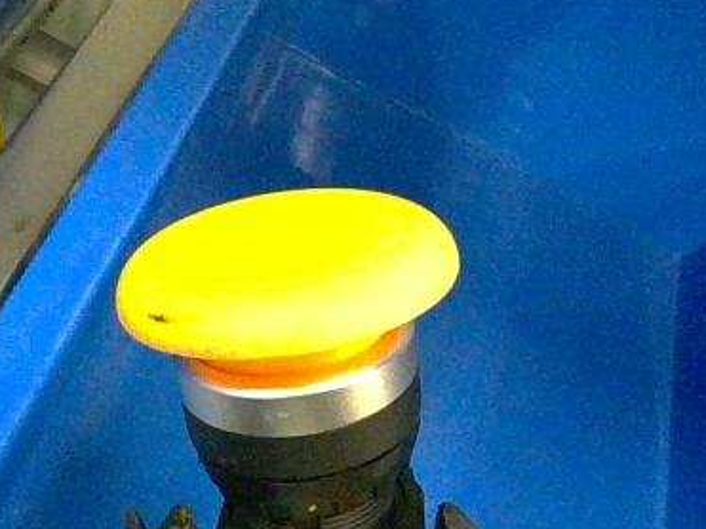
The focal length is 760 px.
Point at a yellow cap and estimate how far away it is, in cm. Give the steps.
Location: (297, 276)
Endpoints: (119, 309), (456, 250)
Apparent span = sqrt((456 - 119)^2 + (309 - 250)^2) = 342 px
Real span ≈ 3.7 cm
Distance = focal length * real span / apparent span = 760 * 3.7 / 342 = 8.2 cm
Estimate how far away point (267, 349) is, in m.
0.074
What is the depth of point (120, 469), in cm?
28.8
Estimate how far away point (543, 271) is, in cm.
46.4
